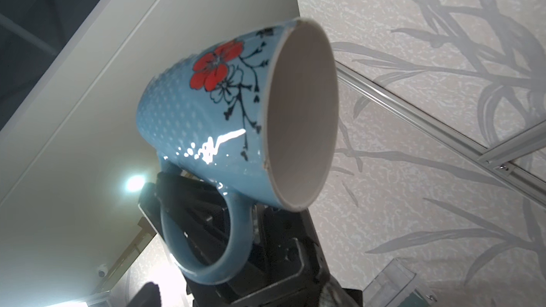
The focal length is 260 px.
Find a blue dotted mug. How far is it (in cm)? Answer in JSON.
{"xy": [236, 115], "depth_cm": 9.6}
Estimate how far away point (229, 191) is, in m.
0.116
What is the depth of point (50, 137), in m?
1.586
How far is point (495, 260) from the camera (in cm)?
56.5
